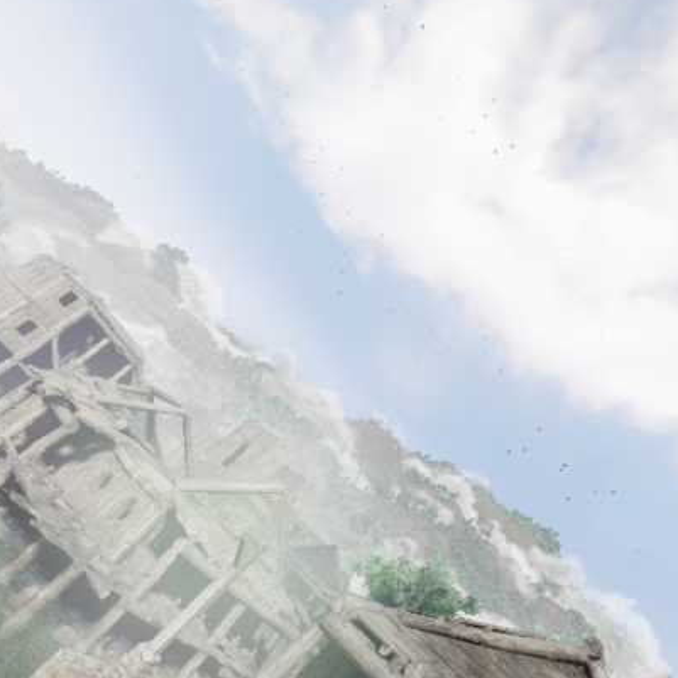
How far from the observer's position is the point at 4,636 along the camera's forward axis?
14.0 metres

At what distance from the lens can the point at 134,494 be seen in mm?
19837

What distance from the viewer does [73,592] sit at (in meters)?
17.3

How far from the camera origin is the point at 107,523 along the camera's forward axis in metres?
19.2

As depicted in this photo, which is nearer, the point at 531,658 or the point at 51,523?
the point at 531,658

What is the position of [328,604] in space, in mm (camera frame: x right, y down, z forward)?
(-759, 21392, 40792)

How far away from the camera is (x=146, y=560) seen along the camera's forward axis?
19187mm

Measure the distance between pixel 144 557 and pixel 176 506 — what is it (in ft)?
7.69

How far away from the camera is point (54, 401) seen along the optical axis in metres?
22.5

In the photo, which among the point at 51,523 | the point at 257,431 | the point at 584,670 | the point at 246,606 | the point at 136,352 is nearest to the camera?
the point at 584,670

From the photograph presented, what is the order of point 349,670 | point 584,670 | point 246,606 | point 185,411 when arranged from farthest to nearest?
point 185,411 → point 246,606 → point 349,670 → point 584,670

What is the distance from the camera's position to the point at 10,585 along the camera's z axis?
16.7m

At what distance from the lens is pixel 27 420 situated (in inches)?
878

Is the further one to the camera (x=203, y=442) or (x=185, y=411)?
(x=203, y=442)

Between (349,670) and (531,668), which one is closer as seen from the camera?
(531,668)

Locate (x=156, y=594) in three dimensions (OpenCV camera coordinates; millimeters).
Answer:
(-6692, 9524, 19253)

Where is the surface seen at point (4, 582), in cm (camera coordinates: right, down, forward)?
(-1000, 742, 1599)

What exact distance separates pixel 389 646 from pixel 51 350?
31.8 m

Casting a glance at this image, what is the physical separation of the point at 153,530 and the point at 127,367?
19.4 metres

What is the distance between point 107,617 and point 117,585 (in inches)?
37.6

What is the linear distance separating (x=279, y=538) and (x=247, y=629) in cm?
468

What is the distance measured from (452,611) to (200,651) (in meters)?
19.5

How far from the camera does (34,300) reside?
3296cm
